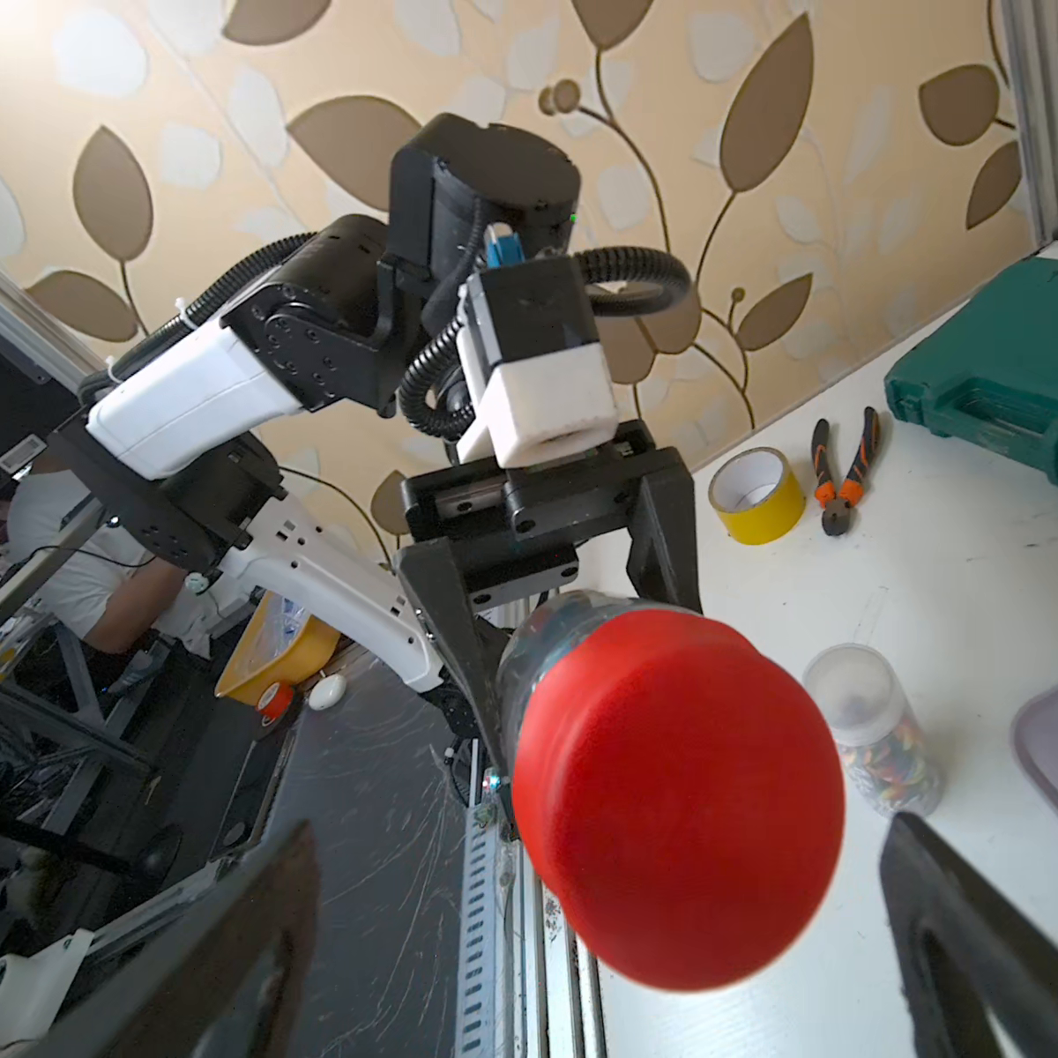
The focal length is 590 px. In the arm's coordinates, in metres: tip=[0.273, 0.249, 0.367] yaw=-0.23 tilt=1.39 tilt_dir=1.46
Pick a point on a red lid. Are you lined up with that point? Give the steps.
Red lid: at (676, 815)
Spot straight below the gripper: (625, 883)
Offset right in the image ≈ 0.010 m
Offset up in the image ≈ 0.009 m
Image right, in the arm's axes = (cos(yaw), sin(yaw)) = (cos(-0.23), sin(-0.23)) = (0.974, -0.228)
Image up, in the arm's axes = (-sin(yaw), cos(yaw)) = (0.228, 0.974)
Move = offset right × image right + offset up × image up = 0.010 × (0.974, -0.228) + 0.009 × (0.228, 0.974) = (0.012, 0.006) m
Target = tip + move = (0.273, 0.249) + (0.012, 0.006) = (0.285, 0.255) m
Distance to move = √(0.012² + 0.006²) = 0.013 m
Lined up (within 0.02 m)? 0.013 < 0.02, so yes
